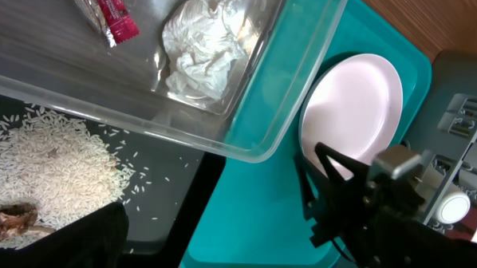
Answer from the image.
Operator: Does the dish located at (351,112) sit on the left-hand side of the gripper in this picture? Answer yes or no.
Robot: no
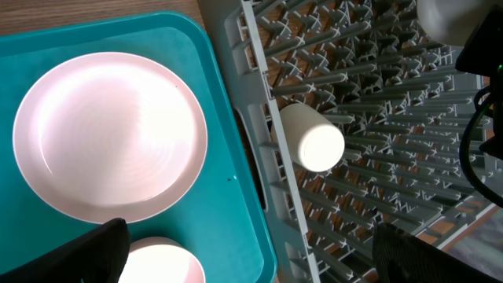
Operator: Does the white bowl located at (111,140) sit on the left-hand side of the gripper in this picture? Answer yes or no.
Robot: yes
